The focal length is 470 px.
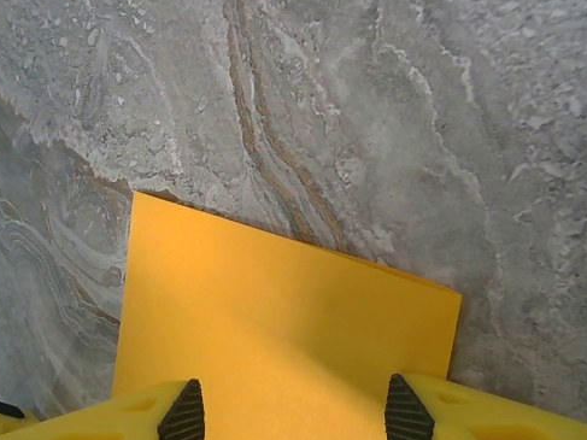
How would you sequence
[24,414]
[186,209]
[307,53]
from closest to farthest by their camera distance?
[307,53] → [186,209] → [24,414]

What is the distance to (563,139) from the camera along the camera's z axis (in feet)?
0.25

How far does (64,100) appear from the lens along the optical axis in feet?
0.51

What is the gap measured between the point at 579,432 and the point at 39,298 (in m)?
0.17

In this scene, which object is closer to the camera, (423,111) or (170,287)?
(423,111)

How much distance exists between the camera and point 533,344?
0.08 meters

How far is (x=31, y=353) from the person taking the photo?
17.7 cm

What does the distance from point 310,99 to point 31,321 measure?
0.14 meters

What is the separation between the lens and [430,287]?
0.291 feet

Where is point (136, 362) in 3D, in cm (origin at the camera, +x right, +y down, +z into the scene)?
(-4.7, 4.3, 14.0)

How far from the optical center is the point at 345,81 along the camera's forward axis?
97 millimetres

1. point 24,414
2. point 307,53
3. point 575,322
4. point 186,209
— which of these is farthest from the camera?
point 24,414

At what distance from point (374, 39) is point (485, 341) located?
0.203 ft

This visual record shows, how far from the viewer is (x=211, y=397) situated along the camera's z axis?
124 millimetres

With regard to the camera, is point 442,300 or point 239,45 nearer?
point 442,300

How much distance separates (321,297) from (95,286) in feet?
0.28

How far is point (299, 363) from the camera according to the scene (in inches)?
4.20

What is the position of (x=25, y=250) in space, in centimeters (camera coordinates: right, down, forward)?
(-10.0, 1.1, 17.4)

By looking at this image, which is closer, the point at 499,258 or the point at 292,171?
the point at 499,258

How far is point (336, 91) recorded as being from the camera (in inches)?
3.89

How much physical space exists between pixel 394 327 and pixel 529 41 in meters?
0.06

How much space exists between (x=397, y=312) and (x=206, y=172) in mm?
60

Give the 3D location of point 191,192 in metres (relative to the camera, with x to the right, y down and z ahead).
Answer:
(-0.027, -0.007, 0.124)
